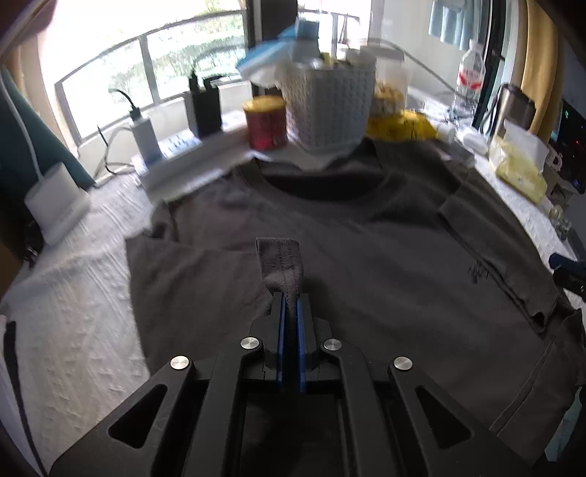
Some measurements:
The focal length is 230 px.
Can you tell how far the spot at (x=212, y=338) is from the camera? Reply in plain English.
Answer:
The spot at (x=212, y=338) appears at a camera distance of 0.126m.
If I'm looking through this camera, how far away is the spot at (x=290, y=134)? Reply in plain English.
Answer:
The distance from the camera to the spot at (x=290, y=134) comes out to 0.288m.
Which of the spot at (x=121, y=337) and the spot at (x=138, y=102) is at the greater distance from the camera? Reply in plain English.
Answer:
Between the spot at (x=121, y=337) and the spot at (x=138, y=102), the object deeper in the scene is the spot at (x=138, y=102).
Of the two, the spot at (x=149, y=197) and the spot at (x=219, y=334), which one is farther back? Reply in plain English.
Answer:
In terms of distance to the camera, between the spot at (x=149, y=197) and the spot at (x=219, y=334) the larger belongs to the spot at (x=149, y=197).
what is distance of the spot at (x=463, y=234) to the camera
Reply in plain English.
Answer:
In this image, the depth of the spot at (x=463, y=234) is roughly 0.172m.
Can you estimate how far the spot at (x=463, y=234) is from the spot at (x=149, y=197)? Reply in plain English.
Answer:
The straight-line distance between the spot at (x=149, y=197) and the spot at (x=463, y=234) is 0.344m.
